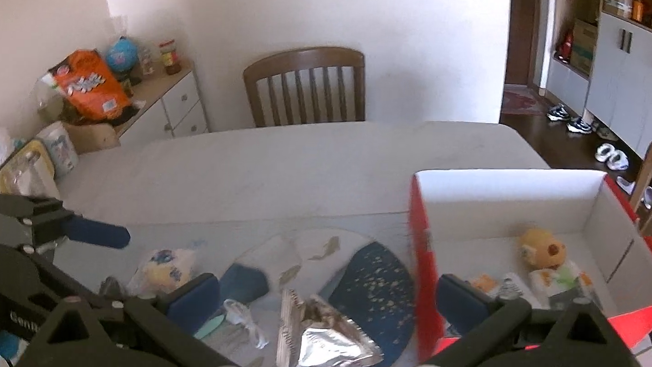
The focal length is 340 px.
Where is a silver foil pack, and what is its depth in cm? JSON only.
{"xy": [318, 339], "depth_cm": 30.7}
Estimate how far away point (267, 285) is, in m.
0.41
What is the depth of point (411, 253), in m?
0.40
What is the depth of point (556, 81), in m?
2.42
